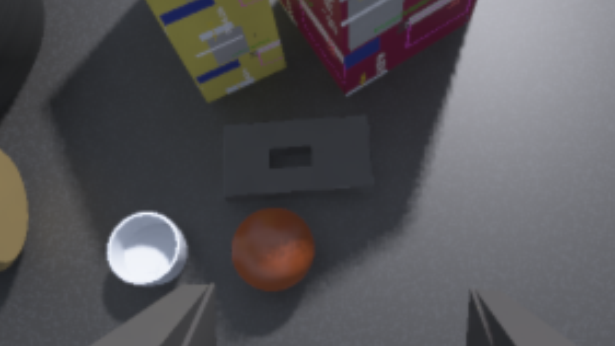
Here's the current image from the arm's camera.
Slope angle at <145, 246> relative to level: 0°
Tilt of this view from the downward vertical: 16°
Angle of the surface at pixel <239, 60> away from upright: 0°
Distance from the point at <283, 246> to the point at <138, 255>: 89 mm
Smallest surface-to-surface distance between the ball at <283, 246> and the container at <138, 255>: 27 mm
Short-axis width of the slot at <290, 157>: 12 mm
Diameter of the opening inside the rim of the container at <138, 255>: 34 mm
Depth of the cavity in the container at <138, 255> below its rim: 19 mm
